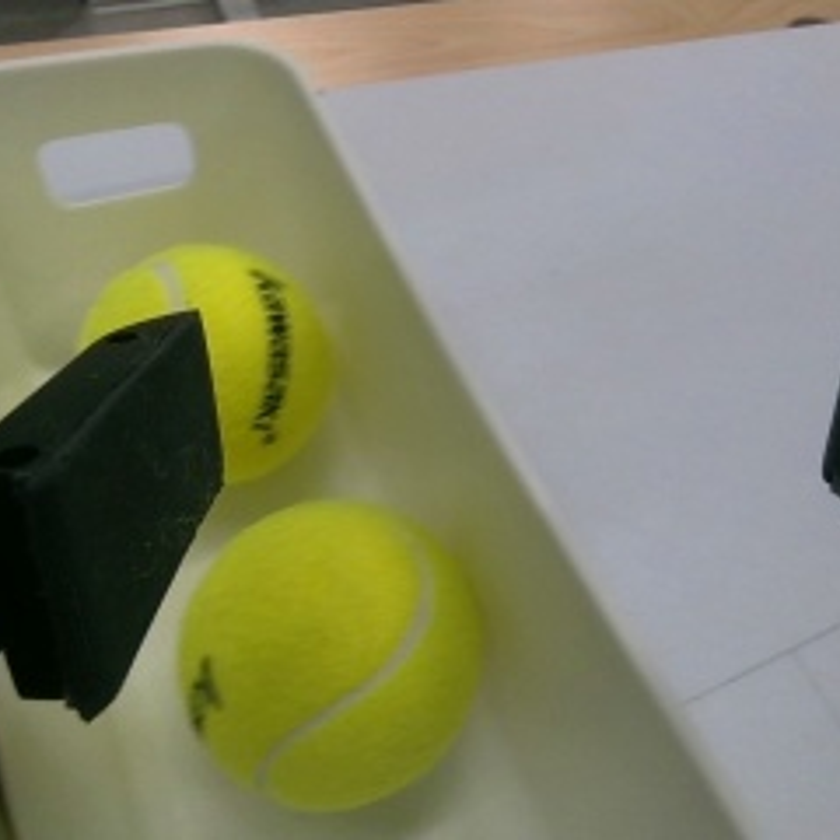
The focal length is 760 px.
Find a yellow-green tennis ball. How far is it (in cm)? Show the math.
Position in the image: (330, 645)
Opposite edges: (221, 763), (439, 546)
Apparent size = sqrt((439 - 221)^2 + (763 - 546)^2) = 308 px
True size ≈ 6.2 cm
Depth = focal length * true size / apparent size = 760 * 6.2 / 308 = 15.3 cm
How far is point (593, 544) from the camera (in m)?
0.240
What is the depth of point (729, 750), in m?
0.209
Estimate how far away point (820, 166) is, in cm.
37.6
